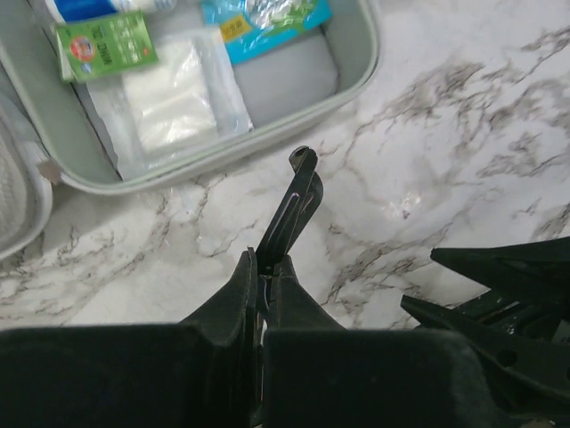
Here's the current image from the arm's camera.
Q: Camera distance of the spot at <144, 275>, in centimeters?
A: Around 30.0 centimeters.
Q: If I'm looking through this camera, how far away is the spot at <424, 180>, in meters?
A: Estimated at 0.323 meters.
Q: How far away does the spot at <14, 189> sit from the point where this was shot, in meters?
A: Estimated at 0.192 meters.
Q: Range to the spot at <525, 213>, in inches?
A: I'd say 13.4 inches.
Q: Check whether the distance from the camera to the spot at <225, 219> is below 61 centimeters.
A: Yes.
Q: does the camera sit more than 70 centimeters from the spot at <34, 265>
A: No.
